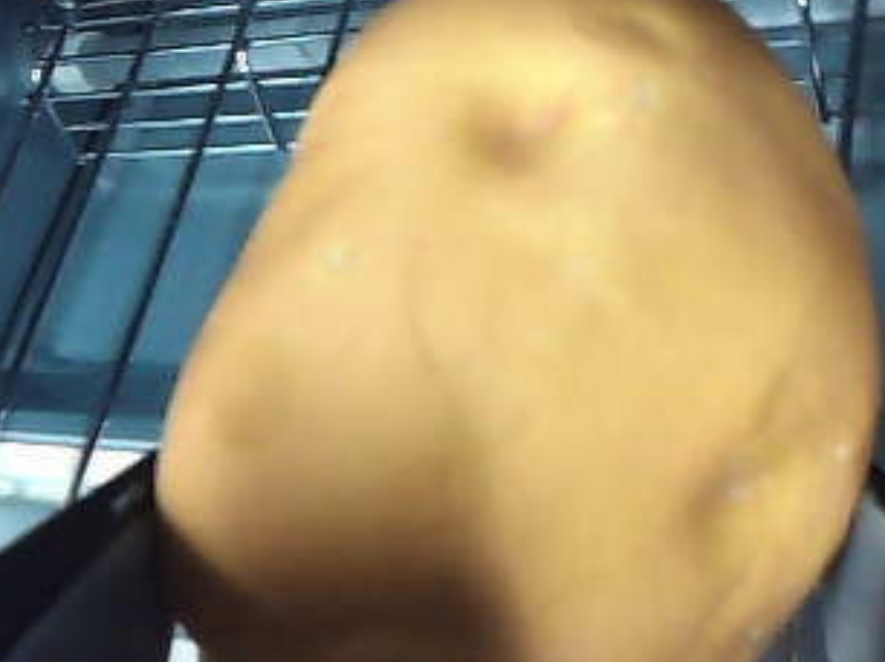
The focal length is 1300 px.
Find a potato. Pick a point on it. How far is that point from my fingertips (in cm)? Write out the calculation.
Where the fingertips would meet: pixel (502, 481), depth ≈ 13.4 cm
Potato: pixel (527, 394), depth ≈ 9.7 cm
Ahead = object depth − fingertip depth = 9.7 − 13.4 = -3.7 cm
Right of the fingertips ≈ 0.2 cm
Down from the fingertips ≈ -1.4 cm
Distance = √(ahead² + right² + down²) = √((-3.7)² + 0.2² + (-1.4)²) = 4.0 cm
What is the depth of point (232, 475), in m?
0.10
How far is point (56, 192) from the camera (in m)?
0.33
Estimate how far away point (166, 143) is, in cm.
32.6
